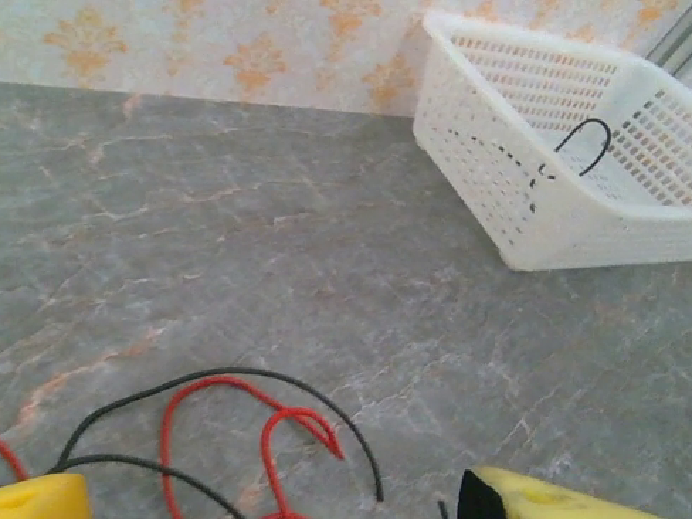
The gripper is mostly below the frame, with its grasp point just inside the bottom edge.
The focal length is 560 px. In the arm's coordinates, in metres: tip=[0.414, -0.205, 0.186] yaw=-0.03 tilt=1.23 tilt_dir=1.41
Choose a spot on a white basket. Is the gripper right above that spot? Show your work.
White basket: pixel (572, 217)
Spot straight below the gripper: below the picture
Gap right in the picture ~ 0.249 m
Gap up in the picture ~ 0.266 m
Picture right, in the arm's axes = (cos(yaw), sin(yaw)) = (cos(-0.03), sin(-0.03)) = (1.000, -0.030)
Picture up, in the arm's axes = (-sin(yaw), cos(yaw)) = (0.030, 1.000)
Move = gap right * picture right + gap up * picture up = 0.249 * (1.000, -0.030) + 0.266 * (0.030, 1.000) = (0.257, 0.259) m
Goal = tip + move = (0.414, -0.205) + (0.257, 0.259) = (0.671, 0.054) m
Length of the move = sqrt(0.257**2 + 0.259**2) = 0.365 m
Lined up (within 0.02 m)? 0.365 >= 0.02, so no
